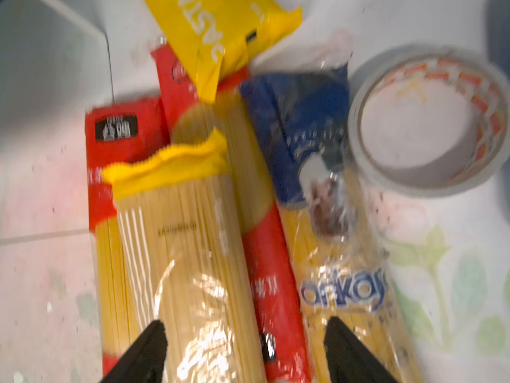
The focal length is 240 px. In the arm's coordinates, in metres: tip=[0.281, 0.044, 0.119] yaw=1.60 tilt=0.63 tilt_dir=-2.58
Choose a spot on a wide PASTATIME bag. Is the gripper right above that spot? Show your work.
Wide PASTATIME bag: pixel (186, 236)
Where the gripper would land: (279, 272)
Gap right in the picture ≈ -0.050 m
Gap up in the picture ≈ 0.026 m
Picture right, in the arm's axes = (cos(yaw), sin(yaw)) = (cos(1.60), sin(1.60)) = (-0.029, 1.000)
Picture up, in the arm's axes = (-sin(yaw), cos(yaw)) = (-1.000, -0.029)
Move = gap right × picture right + gap up × picture up = -0.050 × (-0.029, 1.000) + 0.026 × (-1.000, -0.029) = (-0.025, -0.051) m
Target = tip + move = (0.281, 0.044) + (-0.025, -0.051) = (0.256, -0.007) m
Length of the move = √((-0.025)² + (-0.051)²) = 0.057 m
Lined up (within 0.02 m)? 0.057 ≥ 0.02, so no
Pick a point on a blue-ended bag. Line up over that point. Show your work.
Blue-ended bag: pixel (301, 124)
Where the gripper would land: (279, 272)
Gap right in the picture ≈ 0.018 m
Gap up in the picture ≈ 0.097 m
Picture right, in the arm's axes = (cos(yaw), sin(yaw)) = (cos(1.60), sin(1.60)) = (-0.029, 1.000)
Picture up, in the arm's axes = (-sin(yaw), cos(yaw)) = (-1.000, -0.029)
Move = gap right × picture right + gap up × picture up = 0.018 × (-0.029, 1.000) + 0.097 × (-1.000, -0.029) = (-0.098, 0.015) m
Target = tip + move = (0.281, 0.044) + (-0.098, 0.015) = (0.183, 0.059) m
Length of the move = √((-0.098)² + 0.015²) = 0.099 m
Lined up before moving (within 0.02 m)? 0.099 ≥ 0.02, so no
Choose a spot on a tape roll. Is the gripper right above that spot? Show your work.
Tape roll: pixel (427, 187)
Where the gripper would land: (279, 272)
Gap right in the picture ≈ 0.095 m
Gap up in the picture ≈ 0.057 m
Picture right, in the arm's axes = (cos(yaw), sin(yaw)) = (cos(1.60), sin(1.60)) = (-0.029, 1.000)
Picture up, in the arm's axes = (-sin(yaw), cos(yaw)) = (-1.000, -0.029)
Move = gap right × picture right + gap up × picture up = 0.095 × (-0.029, 1.000) + 0.057 × (-1.000, -0.029) = (-0.060, 0.093) m
Target = tip + move = (0.281, 0.044) + (-0.060, 0.093) = (0.221, 0.137) m
Length of the move = √((-0.060)² + 0.093²) = 0.111 m
Lined up (within 0.02 m)? 0.111 ≥ 0.02, so no
